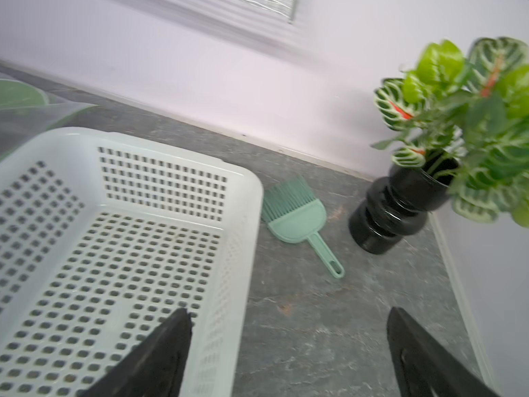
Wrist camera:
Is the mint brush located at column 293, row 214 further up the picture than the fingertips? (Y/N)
Y
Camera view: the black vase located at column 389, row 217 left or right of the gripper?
Right
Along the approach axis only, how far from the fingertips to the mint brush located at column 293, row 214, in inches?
11.6 in
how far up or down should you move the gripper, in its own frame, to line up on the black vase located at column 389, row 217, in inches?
Down by 4.1 in
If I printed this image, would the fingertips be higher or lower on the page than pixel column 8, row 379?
Higher
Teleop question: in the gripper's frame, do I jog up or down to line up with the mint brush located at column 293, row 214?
Down
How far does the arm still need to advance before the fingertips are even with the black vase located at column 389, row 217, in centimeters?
24.2 cm
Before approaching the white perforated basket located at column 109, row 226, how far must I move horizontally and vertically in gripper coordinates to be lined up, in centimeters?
Left by 25.3 cm; down by 9.6 cm
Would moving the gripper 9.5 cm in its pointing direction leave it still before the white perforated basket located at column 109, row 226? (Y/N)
Y
